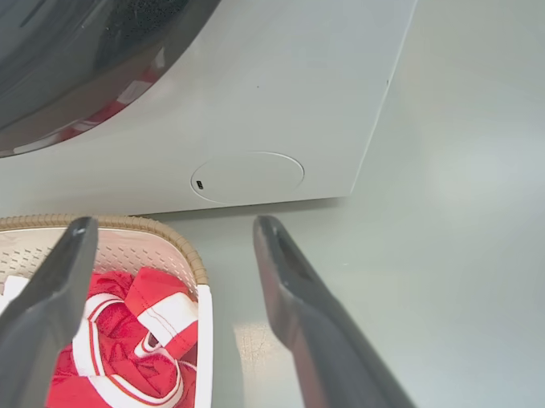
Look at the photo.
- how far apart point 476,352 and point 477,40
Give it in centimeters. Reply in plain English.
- A straight line from point 476,352 to point 477,40 would be 40.7 cm long.
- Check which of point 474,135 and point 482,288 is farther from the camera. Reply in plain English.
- As for point 474,135 and point 482,288, the farther away is point 474,135.
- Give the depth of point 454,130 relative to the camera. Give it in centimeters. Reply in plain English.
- Along the camera's viewing axis, point 454,130 is 52.1 cm out.
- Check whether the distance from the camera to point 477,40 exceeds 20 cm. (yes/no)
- yes
